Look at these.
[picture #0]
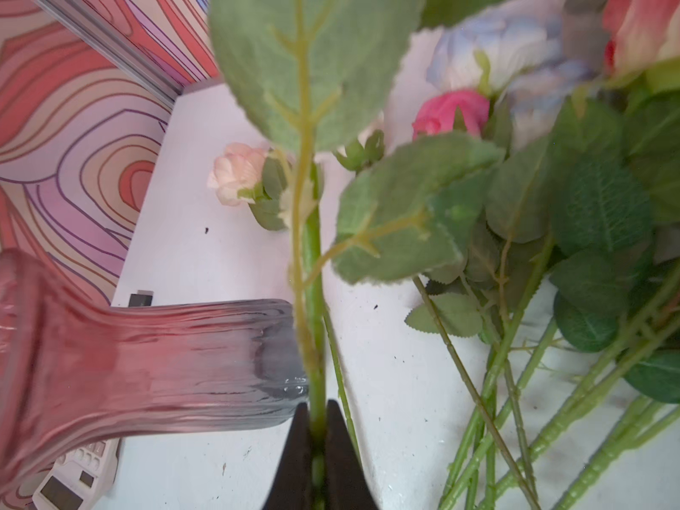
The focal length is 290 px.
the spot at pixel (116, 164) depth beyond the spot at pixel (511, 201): 309 mm
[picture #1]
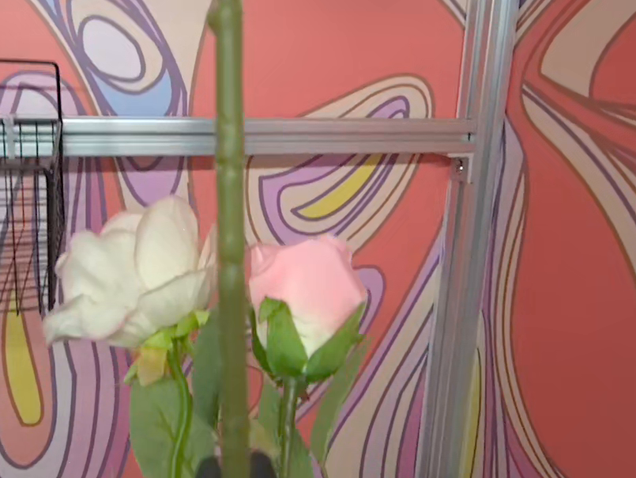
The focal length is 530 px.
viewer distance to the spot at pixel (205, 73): 486 mm
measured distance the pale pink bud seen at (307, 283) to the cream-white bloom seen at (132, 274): 74 mm
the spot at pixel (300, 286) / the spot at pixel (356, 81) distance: 364 mm
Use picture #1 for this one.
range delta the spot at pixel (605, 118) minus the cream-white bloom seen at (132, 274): 251 mm
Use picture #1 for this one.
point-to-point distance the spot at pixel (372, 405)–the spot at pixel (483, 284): 181 mm
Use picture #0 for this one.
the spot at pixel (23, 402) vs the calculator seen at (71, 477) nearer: the spot at pixel (23, 402)
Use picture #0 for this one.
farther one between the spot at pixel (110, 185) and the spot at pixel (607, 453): the spot at pixel (110, 185)
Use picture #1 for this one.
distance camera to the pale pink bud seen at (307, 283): 225 mm
